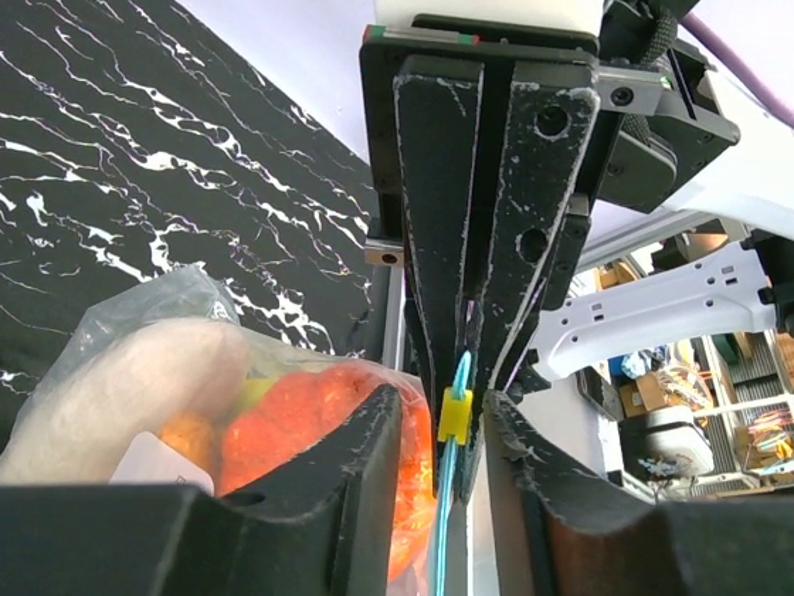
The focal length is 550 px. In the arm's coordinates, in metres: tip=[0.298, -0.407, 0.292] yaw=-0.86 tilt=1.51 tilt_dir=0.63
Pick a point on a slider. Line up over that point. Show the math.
Slider: at (453, 416)
Going straight down, the gripper lands at: (49, 545)
Offset right in the picture ≈ 0.009 m
Offset up in the picture ≈ -0.001 m
Picture right, in the arm's axes = (cos(yaw), sin(yaw)) = (cos(-0.86), sin(-0.86)) = (0.652, -0.758)
Picture up, in the arm's axes = (-sin(yaw), cos(yaw)) = (0.758, 0.652)
Move = offset right × picture right + offset up × picture up = 0.009 × (0.652, -0.758) + (-0.001) × (0.758, 0.652) = (0.005, -0.007) m
Goal = tip + move = (0.298, -0.407) + (0.005, -0.007) = (0.303, -0.414) m
Distance to move = √(0.005² + (-0.007)²) = 0.009 m
Already lined up (within 0.02 m)? 0.009 < 0.02, so yes
